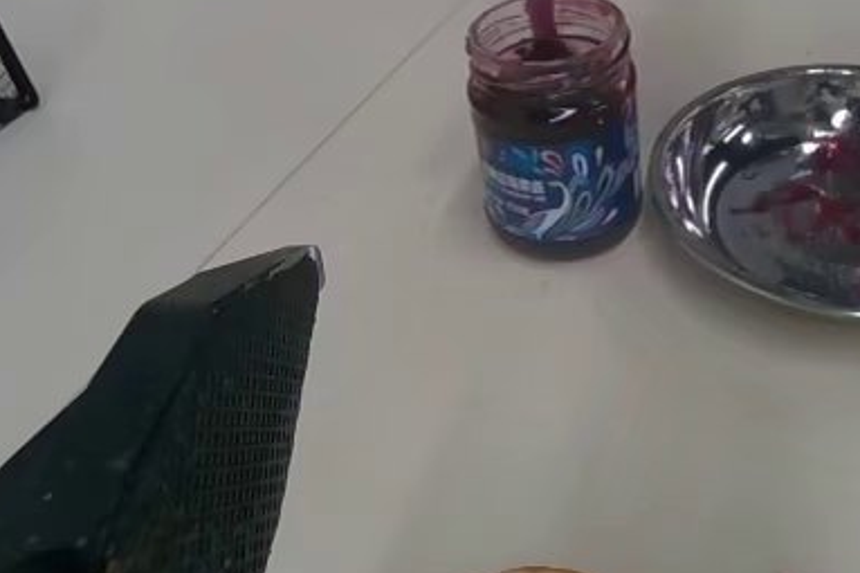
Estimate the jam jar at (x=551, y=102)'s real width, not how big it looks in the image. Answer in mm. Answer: Approximately 53 mm.
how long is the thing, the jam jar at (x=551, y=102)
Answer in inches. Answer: Approximately 3.1 in.
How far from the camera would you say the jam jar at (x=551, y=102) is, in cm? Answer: Approximately 28.0 cm.
